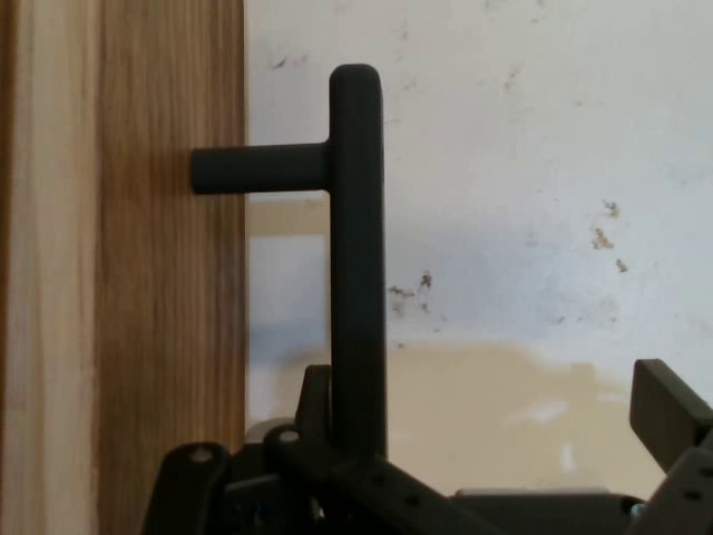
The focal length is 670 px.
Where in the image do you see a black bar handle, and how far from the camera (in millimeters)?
(357,256), 174 millimeters

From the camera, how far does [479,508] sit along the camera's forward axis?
11.0 cm

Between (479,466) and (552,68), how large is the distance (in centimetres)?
14.9

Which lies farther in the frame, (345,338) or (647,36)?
(647,36)

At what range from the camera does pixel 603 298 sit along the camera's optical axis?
0.795 feet

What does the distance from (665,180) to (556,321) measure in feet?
0.208

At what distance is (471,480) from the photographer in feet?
0.804

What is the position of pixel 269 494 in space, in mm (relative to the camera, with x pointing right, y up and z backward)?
(-16, -41, -122)

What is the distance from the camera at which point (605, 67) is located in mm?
249

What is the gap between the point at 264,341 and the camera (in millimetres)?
261

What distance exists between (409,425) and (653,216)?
115 millimetres

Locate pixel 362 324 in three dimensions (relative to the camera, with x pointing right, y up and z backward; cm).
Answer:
(0.1, -1.5, -17.2)

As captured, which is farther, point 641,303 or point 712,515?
point 641,303

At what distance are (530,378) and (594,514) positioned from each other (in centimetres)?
13.8

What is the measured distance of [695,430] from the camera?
13.7cm

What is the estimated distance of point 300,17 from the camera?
0.885 ft

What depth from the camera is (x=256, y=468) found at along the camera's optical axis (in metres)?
0.128

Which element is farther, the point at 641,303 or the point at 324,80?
the point at 324,80
